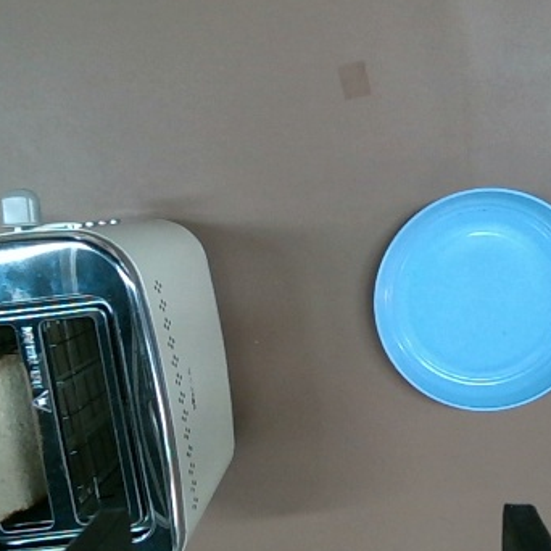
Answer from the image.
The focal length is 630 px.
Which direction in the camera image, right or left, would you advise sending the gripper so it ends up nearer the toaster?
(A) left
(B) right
A
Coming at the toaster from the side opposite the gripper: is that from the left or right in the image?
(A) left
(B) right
A
